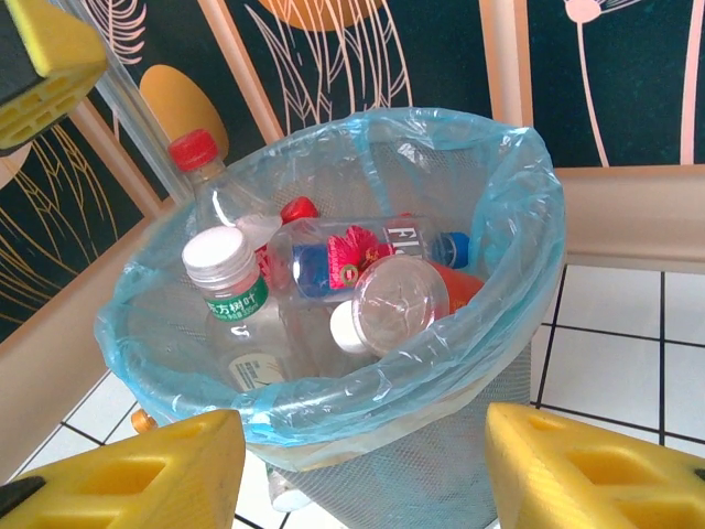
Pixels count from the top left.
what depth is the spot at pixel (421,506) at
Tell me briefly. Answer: The distance from the camera to the spot at pixel (421,506) is 30.9 cm.
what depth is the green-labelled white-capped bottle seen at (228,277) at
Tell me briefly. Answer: The distance from the camera to the green-labelled white-capped bottle seen at (228,277) is 25.6 cm.
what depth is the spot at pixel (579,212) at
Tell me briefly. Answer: The distance from the camera to the spot at pixel (579,212) is 52.1 cm.
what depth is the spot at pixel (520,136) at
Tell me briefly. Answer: The distance from the camera to the spot at pixel (520,136) is 25.3 cm.
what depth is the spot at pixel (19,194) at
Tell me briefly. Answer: The distance from the camera to the spot at pixel (19,194) is 62.0 cm.
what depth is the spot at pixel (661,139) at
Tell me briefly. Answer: The distance from the camera to the spot at pixel (661,139) is 43.3 cm.
